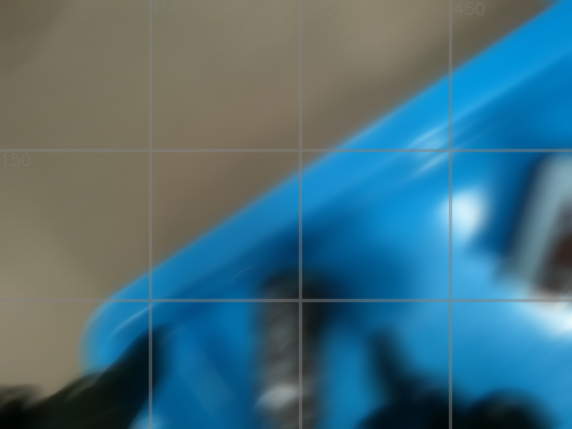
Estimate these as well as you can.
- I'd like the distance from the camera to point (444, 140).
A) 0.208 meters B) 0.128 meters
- B)
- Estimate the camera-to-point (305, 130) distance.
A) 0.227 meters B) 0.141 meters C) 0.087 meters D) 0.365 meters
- B)
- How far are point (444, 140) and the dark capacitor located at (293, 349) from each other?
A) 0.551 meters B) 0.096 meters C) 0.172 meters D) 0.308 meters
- B)
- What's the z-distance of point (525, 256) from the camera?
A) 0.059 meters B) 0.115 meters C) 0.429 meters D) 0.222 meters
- B)
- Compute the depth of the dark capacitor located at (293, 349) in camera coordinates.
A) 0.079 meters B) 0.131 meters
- B)
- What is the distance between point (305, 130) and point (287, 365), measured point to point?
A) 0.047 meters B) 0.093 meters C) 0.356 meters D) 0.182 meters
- B)
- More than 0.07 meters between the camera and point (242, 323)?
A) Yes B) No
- A)
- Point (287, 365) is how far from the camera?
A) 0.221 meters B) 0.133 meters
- B)
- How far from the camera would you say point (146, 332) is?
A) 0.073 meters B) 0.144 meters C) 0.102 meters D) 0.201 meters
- B)
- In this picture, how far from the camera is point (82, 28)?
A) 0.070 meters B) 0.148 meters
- B)
